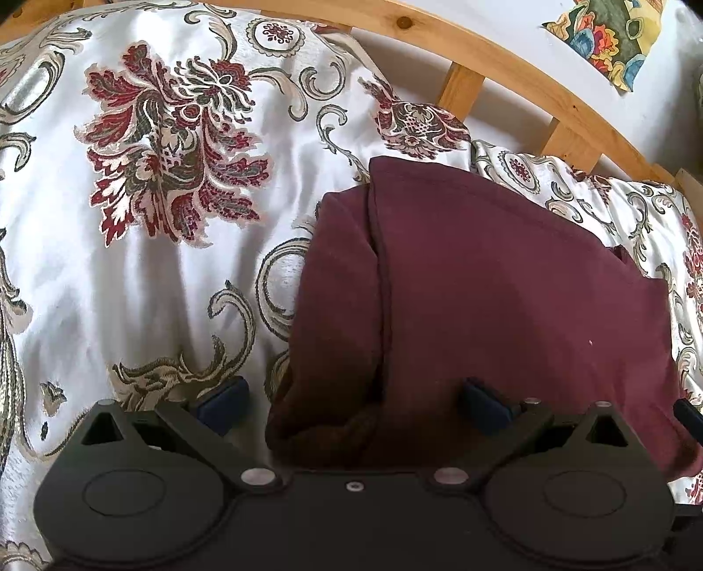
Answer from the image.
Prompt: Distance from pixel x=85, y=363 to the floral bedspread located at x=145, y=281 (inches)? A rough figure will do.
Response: 2 in

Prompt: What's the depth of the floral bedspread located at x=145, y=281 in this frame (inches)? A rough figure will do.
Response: 5 in

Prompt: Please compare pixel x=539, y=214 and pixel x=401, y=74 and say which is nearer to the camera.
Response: pixel x=539, y=214

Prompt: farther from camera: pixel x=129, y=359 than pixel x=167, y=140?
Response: no

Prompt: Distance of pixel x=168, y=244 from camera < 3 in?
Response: no

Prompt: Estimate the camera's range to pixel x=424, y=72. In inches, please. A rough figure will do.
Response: 14 in

